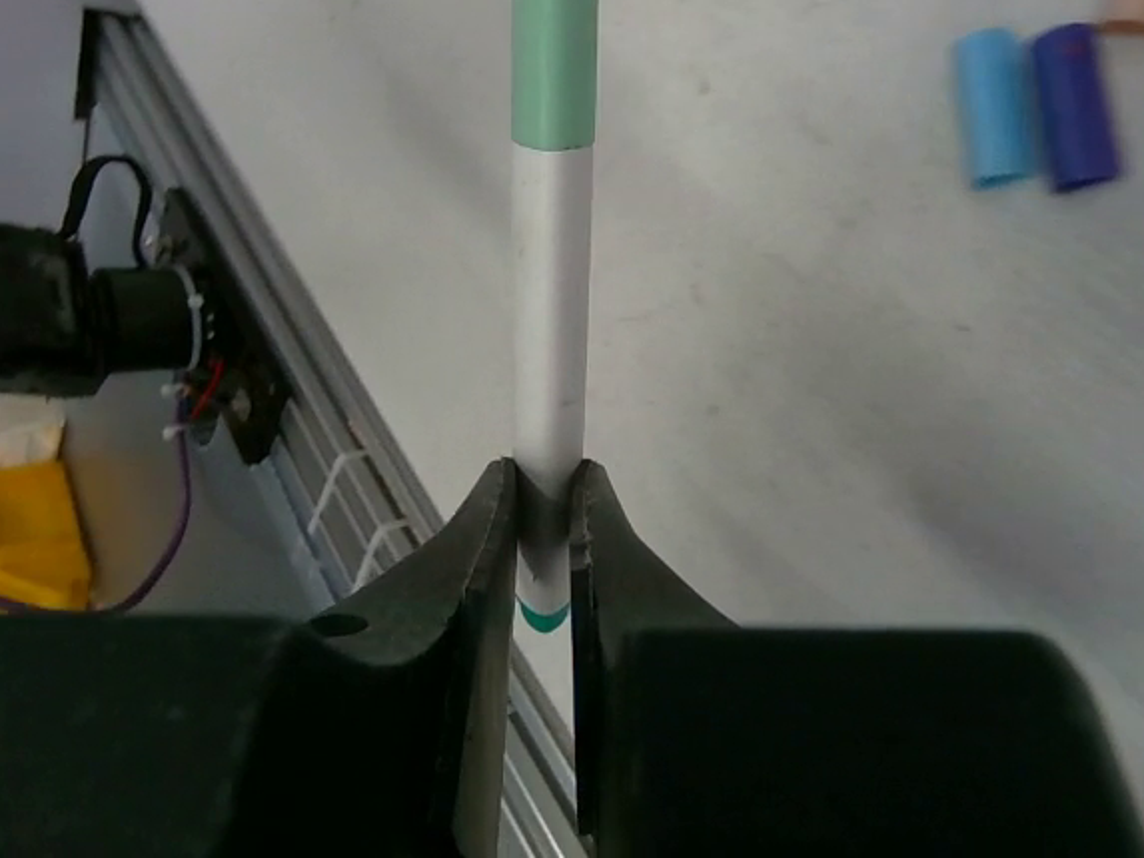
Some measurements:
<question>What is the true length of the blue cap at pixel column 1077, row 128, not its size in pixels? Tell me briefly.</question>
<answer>Around 31 mm, longest side.</answer>
